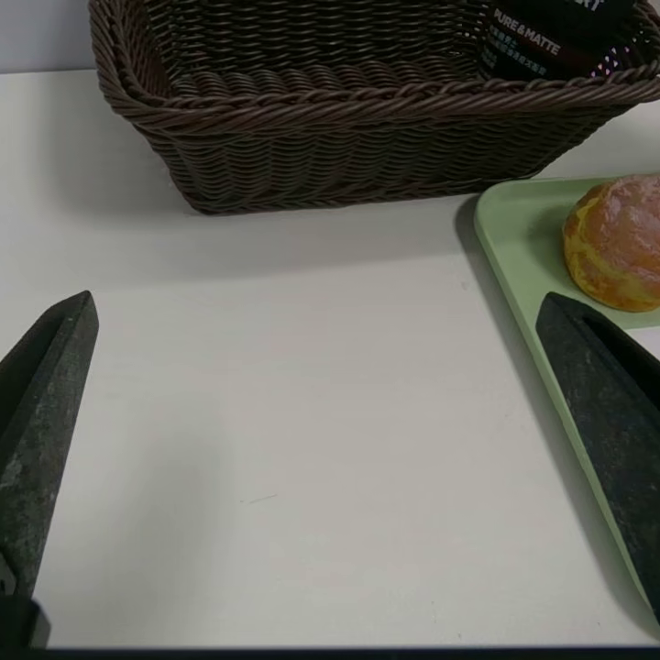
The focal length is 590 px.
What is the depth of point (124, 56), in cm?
27.8
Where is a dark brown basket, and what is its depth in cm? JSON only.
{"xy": [303, 102], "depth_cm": 26.0}
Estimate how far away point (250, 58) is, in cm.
42.5
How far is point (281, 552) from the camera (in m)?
0.250
